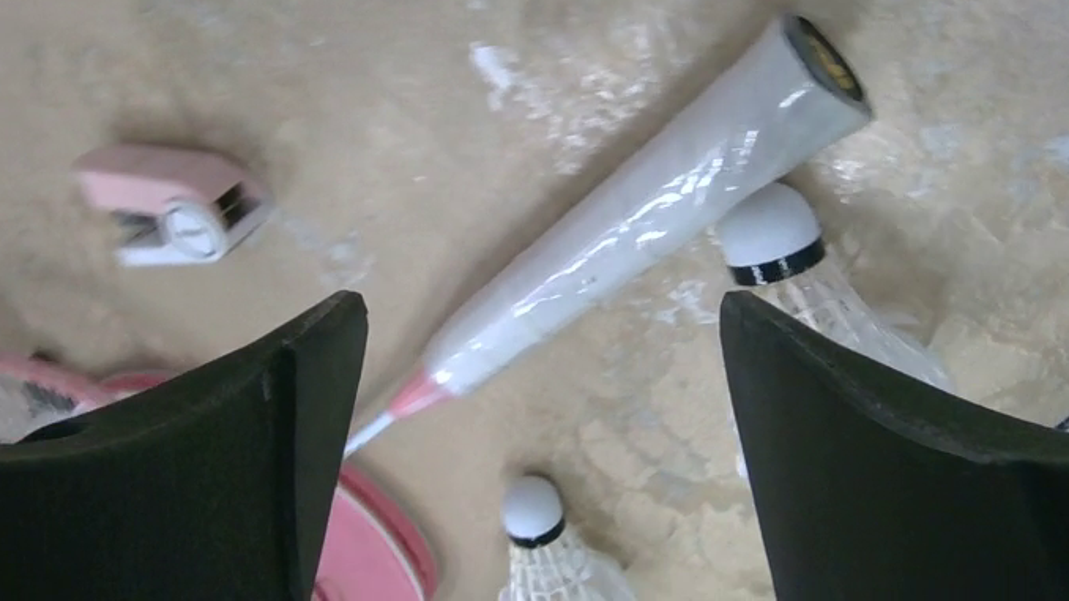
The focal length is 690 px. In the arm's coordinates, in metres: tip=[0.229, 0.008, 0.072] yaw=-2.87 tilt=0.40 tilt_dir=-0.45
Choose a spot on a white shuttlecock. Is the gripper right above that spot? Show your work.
White shuttlecock: pixel (563, 570)
Where the gripper would land: (593, 200)
Offset right in the picture ≈ -0.005 m
Offset up in the picture ≈ -0.192 m
Picture right, in the arm's axes = (cos(yaw), sin(yaw)) = (cos(-2.87), sin(-2.87)) = (-0.963, -0.268)
Picture up, in the arm's axes = (-sin(yaw), cos(yaw)) = (0.268, -0.963)
Move = offset right * picture right + offset up * picture up = -0.005 * (-0.963, -0.268) + (-0.192) * (0.268, -0.963) = (-0.047, 0.186) m
Target = tip + move = (0.229, 0.008) + (-0.047, 0.186) = (0.182, 0.194) m
Length of the move = sqrt((-0.047)^2 + 0.186^2) = 0.192 m
Lined up (within 0.02 m)? 0.192 >= 0.02, so no
